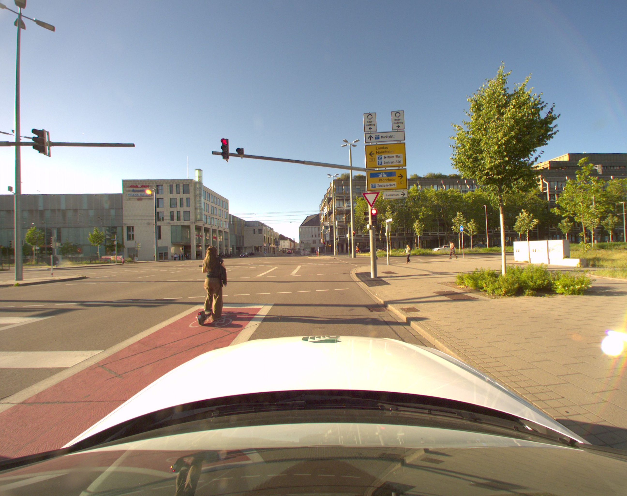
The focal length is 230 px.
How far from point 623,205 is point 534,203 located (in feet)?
66.4

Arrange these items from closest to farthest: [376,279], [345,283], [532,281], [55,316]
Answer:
[55,316] < [532,281] < [345,283] < [376,279]

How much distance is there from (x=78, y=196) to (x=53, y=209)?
21.8 feet

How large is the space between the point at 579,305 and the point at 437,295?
2.71 m

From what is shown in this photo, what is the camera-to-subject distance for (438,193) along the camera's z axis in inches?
2169

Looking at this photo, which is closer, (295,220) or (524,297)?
(524,297)

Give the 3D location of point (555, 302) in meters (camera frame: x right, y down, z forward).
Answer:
(5.26, 1.22, 5.18)

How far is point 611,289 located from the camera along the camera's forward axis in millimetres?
6037

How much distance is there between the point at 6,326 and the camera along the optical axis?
15.6 feet

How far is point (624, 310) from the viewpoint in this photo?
14.5ft

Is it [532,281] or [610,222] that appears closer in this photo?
[532,281]

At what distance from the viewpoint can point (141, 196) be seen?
6056 cm

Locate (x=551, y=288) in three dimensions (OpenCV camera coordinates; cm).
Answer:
(628, 110, 631)

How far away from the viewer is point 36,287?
10.2 m

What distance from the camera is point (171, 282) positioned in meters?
11.0

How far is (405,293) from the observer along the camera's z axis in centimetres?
722

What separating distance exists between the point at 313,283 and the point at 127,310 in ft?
20.2

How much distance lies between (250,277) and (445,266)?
472 inches

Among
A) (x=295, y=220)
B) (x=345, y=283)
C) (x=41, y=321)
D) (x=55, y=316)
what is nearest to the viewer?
(x=41, y=321)

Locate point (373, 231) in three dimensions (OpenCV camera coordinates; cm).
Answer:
(1618, -424, 6814)

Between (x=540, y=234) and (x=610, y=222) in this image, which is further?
(x=540, y=234)

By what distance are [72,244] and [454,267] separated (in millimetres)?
83262

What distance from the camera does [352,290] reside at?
825cm
